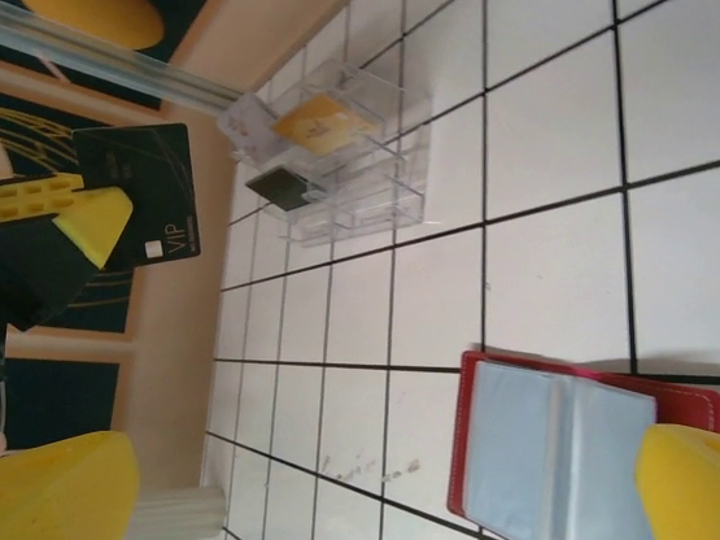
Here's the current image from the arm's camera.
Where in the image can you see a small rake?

Not in frame

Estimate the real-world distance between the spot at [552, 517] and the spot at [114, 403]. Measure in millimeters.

645 millimeters

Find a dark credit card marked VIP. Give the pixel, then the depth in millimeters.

[140, 196], 278 millimeters

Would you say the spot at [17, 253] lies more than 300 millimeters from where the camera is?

Nope

